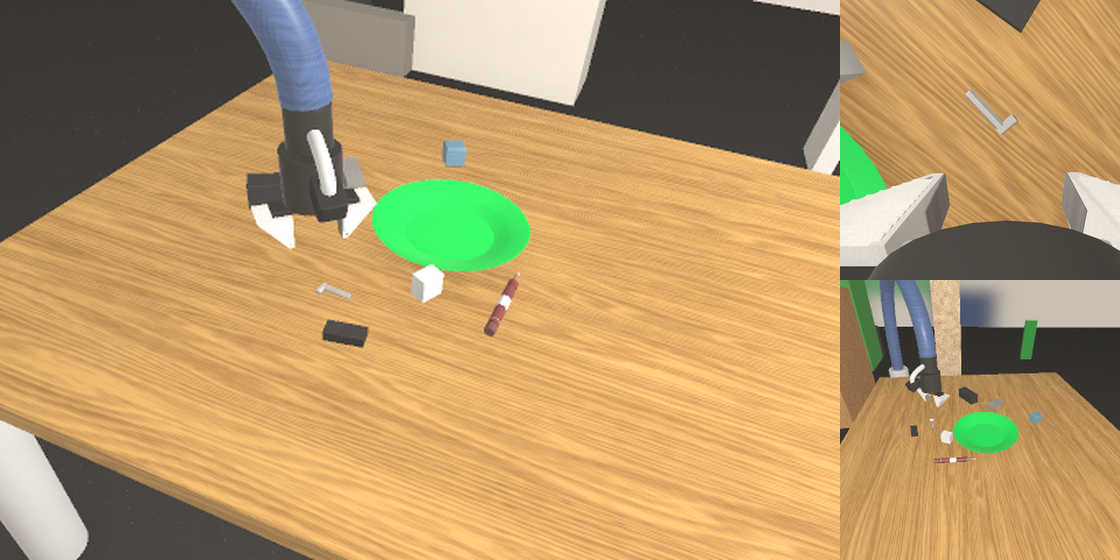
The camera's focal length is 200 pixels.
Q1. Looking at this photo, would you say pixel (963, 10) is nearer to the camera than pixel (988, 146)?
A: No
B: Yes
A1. B

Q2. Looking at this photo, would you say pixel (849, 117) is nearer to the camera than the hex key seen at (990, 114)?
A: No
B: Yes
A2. A

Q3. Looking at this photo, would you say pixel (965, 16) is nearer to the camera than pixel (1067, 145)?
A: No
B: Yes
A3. B

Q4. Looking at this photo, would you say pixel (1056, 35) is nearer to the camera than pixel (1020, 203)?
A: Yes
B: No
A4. A

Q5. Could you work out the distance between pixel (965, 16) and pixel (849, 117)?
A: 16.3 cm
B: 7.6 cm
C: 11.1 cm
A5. C

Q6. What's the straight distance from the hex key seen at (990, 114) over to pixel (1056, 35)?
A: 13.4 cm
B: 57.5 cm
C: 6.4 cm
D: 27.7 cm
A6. C

